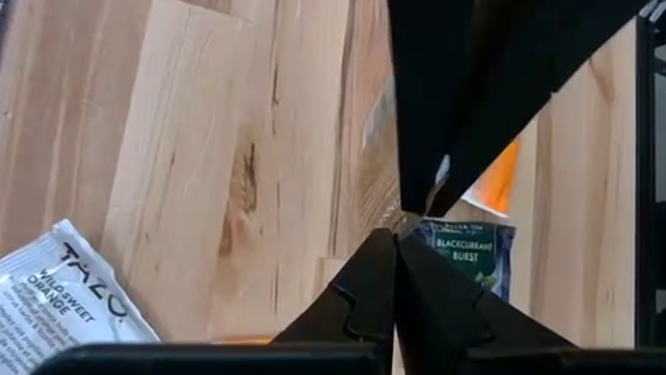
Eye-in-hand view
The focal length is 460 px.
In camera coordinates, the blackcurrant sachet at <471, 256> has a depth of 24 centimeters.
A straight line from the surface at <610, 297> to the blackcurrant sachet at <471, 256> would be 12 centimeters long.
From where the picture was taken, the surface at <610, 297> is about 28 centimeters away.
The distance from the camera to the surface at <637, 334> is 29 centimeters.
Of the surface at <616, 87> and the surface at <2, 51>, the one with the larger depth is the surface at <616, 87>.
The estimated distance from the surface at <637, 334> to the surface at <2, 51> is 37 centimeters.
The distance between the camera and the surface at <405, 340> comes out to 9 centimeters.
